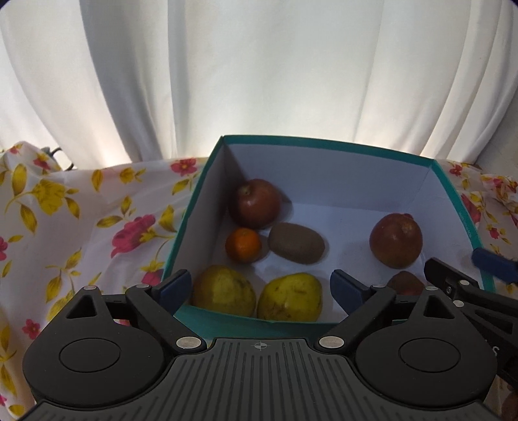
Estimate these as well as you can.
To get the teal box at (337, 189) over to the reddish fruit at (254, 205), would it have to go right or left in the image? left
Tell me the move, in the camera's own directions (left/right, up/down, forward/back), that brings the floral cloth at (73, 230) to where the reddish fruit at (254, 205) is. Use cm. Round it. 28 to the right; 3 up; 1 back
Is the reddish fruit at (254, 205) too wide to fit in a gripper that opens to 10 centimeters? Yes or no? no
